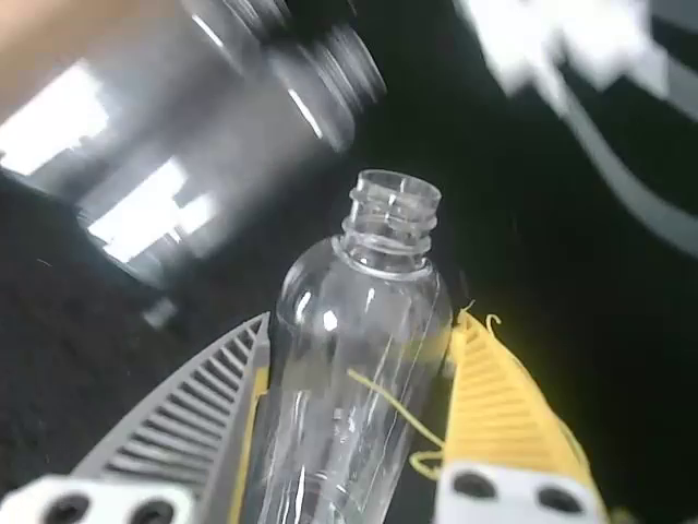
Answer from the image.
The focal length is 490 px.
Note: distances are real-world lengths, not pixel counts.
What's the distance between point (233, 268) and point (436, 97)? ~10.8 cm
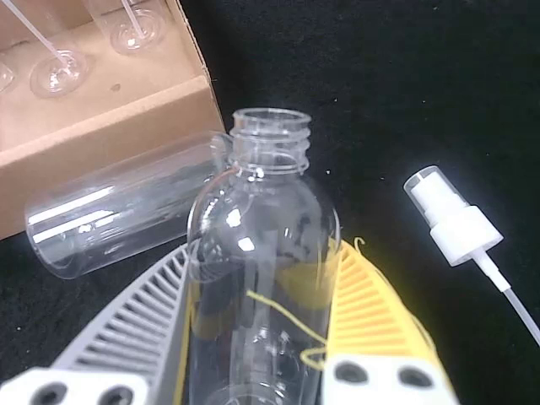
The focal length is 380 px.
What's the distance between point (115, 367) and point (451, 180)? ~17.5 cm
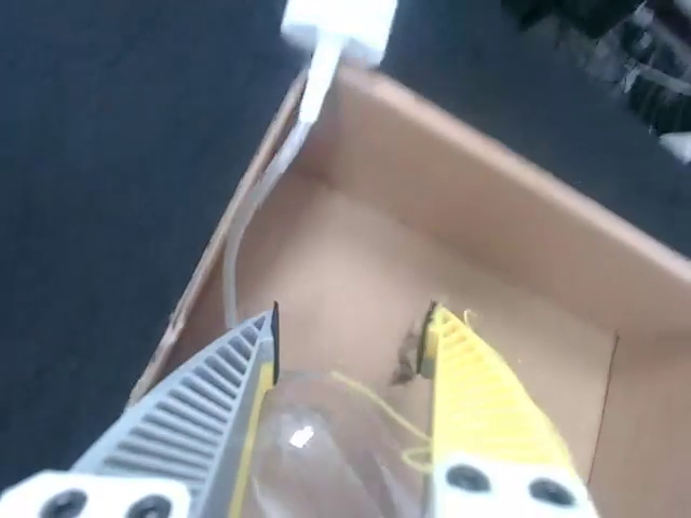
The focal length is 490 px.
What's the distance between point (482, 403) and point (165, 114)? ~12.8 cm
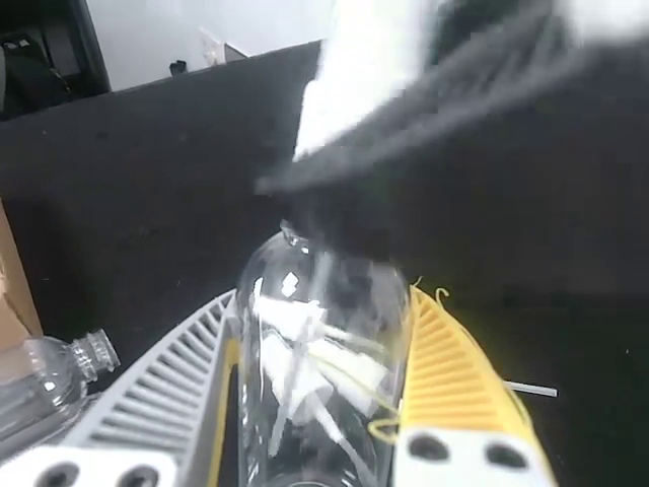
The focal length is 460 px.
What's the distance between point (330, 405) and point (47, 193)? ~31.2 cm
